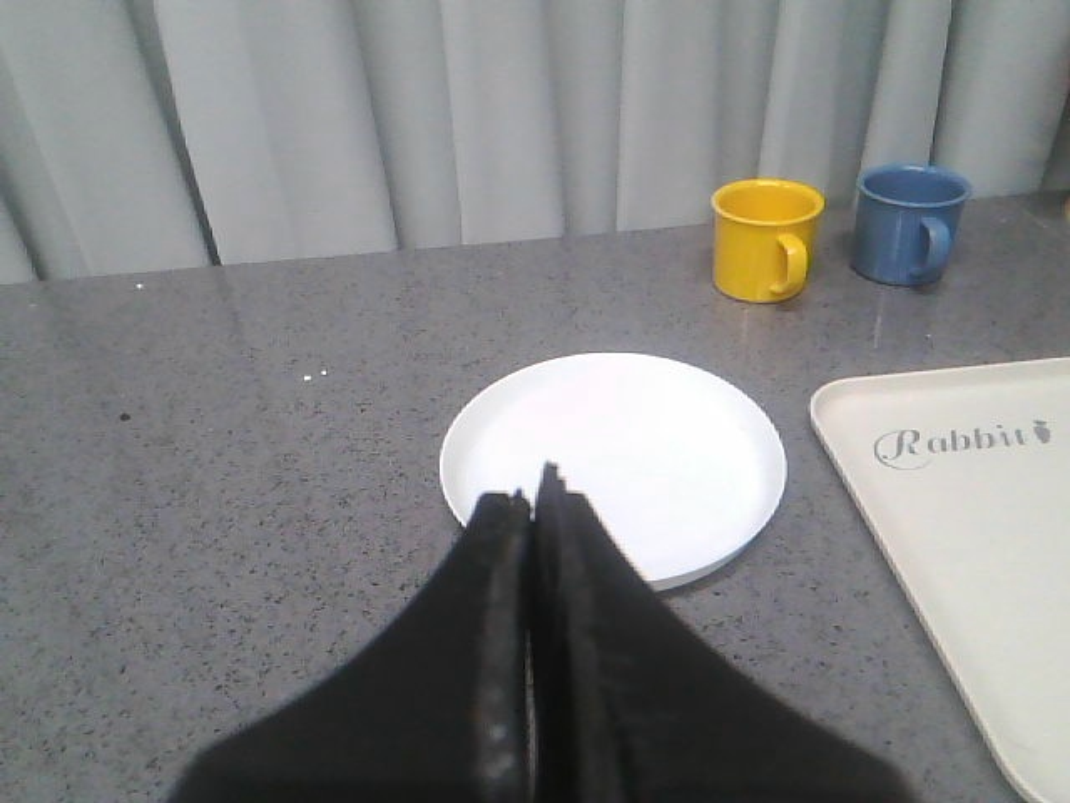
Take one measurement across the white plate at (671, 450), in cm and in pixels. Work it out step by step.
True size ≈ 18.5 cm
Edges: (466, 407), (773, 510)
Apparent size = √((773 - 466)² + (510 - 407)²) = 324 px
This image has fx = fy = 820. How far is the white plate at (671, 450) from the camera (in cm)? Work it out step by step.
Distance from the camera = focal length × true size / apparent size = 820 × 18.5 / 324 = 46.8 cm
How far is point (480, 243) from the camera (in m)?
0.71
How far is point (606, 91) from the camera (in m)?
0.65
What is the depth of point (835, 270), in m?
0.63
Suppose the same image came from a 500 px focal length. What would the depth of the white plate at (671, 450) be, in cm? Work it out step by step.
Distance from the camera = focal length × true size / apparent size = 500 × 18.5 / 324 = 28.5 cm
